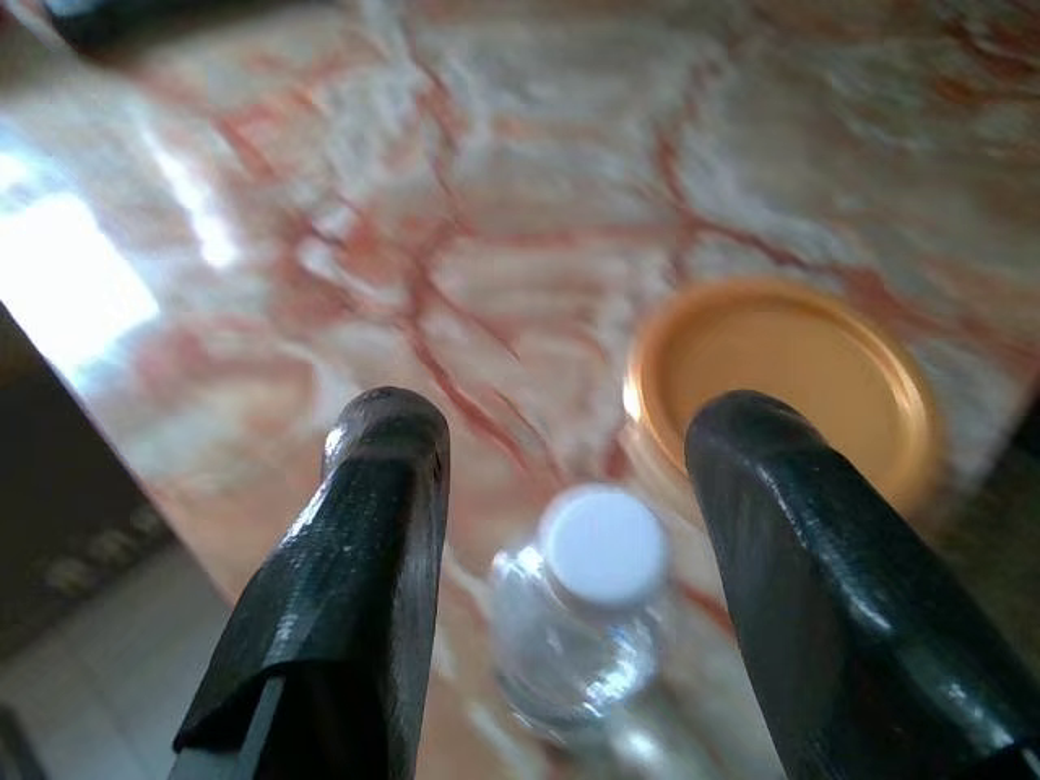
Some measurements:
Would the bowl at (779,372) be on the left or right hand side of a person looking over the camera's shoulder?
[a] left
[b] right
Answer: [b] right
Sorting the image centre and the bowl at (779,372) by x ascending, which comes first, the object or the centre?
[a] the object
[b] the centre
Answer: [b] the centre
